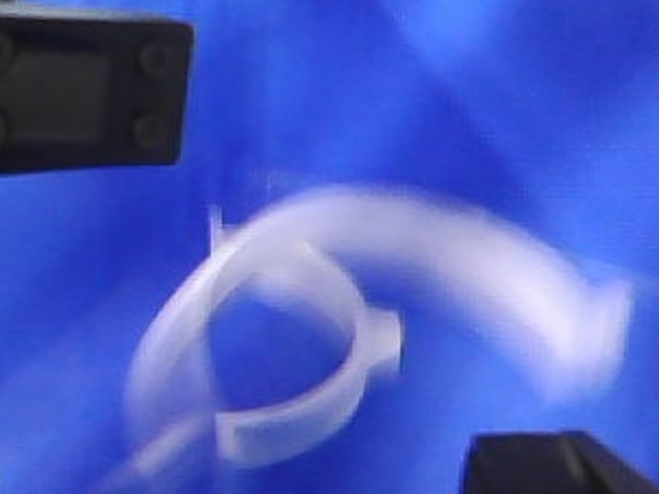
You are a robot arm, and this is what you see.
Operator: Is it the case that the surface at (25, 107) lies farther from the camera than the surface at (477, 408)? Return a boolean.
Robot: False
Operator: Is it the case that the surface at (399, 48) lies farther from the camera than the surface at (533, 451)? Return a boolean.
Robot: True
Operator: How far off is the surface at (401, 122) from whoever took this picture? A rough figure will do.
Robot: Around 511 millimetres.
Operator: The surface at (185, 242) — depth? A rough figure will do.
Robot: Around 481 millimetres.
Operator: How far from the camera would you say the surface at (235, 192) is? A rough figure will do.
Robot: Around 517 millimetres.
